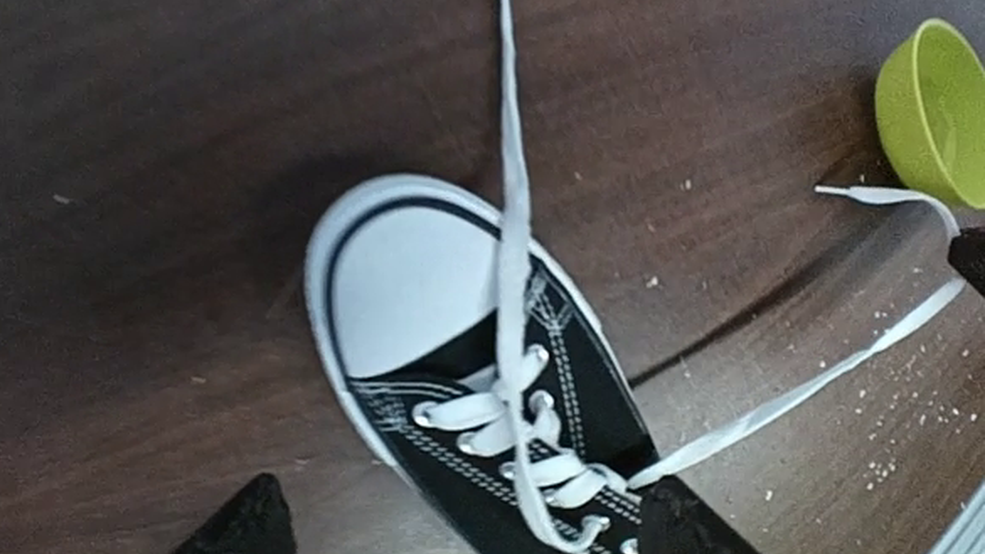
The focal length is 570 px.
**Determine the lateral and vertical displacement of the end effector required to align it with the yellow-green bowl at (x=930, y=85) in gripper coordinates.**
It's 30.1 cm to the right and 5.1 cm up in the gripper's frame.

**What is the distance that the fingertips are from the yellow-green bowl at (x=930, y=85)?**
The gap is 37.9 cm.

